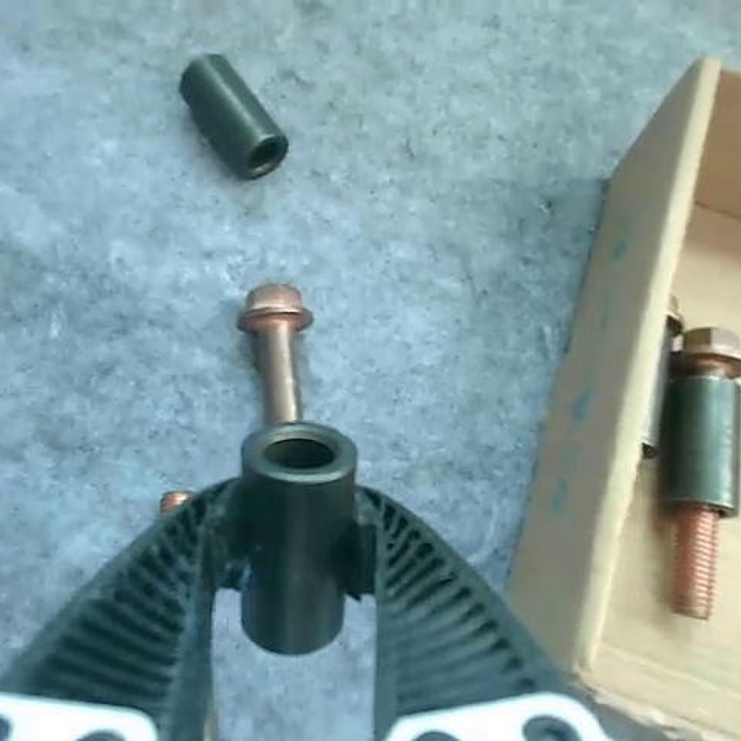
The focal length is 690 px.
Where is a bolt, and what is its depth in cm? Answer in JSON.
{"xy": [275, 315], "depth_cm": 18.2}
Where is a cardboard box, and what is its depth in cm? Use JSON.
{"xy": [704, 224], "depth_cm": 21.9}
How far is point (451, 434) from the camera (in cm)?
19.1
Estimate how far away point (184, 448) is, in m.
0.183
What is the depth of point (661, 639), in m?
0.177
